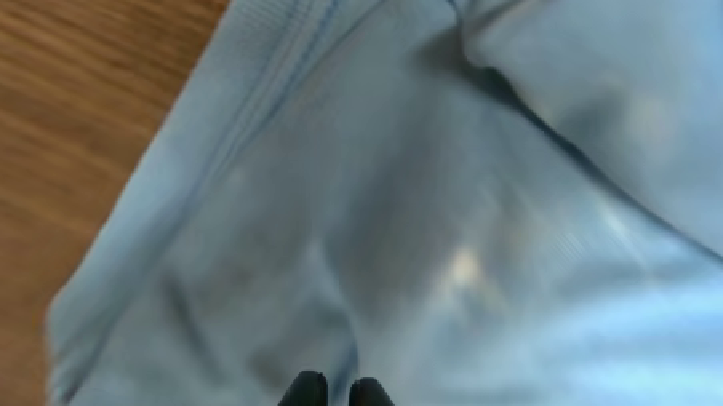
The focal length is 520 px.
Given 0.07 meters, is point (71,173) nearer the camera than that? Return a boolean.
False
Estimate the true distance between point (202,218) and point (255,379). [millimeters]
Approximately 46 millimeters.
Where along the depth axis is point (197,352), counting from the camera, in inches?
That's 5.4 inches.
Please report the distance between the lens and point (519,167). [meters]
Looks like 0.125 meters.
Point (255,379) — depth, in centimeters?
Around 13.9 centimeters.
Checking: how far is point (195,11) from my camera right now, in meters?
Depth: 0.119 meters.
